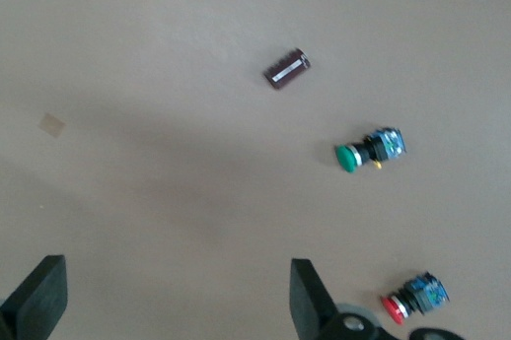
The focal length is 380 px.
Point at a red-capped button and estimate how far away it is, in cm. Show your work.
Position in the image: (411, 299)
Endpoints: (388, 314), (441, 284)
Size in pixels = sqrt((441 - 388)**2 + (314 - 284)**2) = 61 px
Actual size ~ 8.1 cm
Distance from the camera = focal length * actual size / size in pixels = 380 * 8.1 / 61 = 50.5 cm
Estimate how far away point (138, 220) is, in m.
0.53
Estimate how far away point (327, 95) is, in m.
0.50
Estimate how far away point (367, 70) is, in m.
0.50
